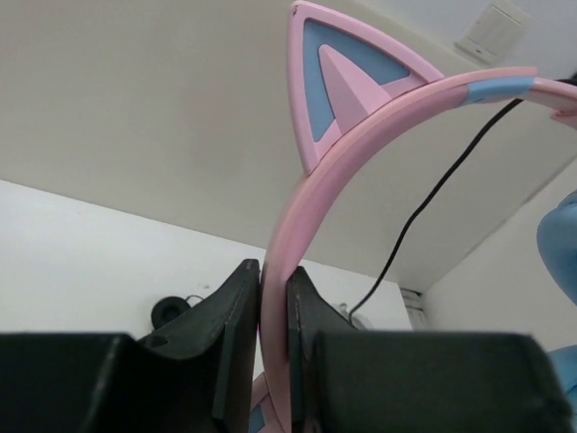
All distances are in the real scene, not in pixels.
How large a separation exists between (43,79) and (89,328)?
0.403 m

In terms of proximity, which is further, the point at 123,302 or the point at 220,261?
the point at 220,261

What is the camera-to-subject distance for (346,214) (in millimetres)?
859

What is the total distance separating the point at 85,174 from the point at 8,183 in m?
0.148

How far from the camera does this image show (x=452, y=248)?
0.965 metres

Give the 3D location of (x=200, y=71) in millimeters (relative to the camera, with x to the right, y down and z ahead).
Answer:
(-140, -230, 623)

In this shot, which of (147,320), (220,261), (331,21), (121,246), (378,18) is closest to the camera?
(331,21)

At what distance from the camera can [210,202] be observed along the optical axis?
81.4cm

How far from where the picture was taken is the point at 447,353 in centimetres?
3.3

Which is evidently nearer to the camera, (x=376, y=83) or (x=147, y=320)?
(x=376, y=83)

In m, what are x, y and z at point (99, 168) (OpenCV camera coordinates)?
(-0.357, -0.090, 0.739)

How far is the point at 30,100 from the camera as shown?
638 mm

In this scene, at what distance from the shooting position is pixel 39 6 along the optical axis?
0.547 meters

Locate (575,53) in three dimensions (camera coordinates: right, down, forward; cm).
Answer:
(51.5, -29.3, 70.2)

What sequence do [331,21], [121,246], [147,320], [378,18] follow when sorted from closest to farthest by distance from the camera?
[331,21], [378,18], [147,320], [121,246]

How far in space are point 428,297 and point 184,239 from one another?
678mm

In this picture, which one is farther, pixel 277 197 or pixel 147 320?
pixel 277 197

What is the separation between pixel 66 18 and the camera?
558 mm

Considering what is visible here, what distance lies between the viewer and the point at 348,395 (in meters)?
0.031

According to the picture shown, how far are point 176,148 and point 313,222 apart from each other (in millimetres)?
637

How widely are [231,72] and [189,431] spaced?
0.630m

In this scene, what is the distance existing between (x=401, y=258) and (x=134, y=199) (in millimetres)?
639

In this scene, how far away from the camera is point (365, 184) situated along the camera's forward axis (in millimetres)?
803
